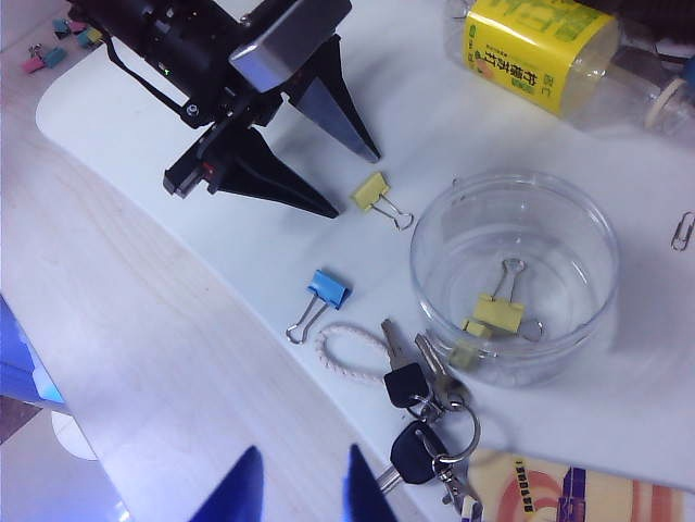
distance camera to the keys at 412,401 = 26.8 cm
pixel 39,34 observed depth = 61.5 cm
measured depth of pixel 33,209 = 49.3 cm
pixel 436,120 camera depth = 37.3 cm
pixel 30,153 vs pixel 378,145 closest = pixel 378,145
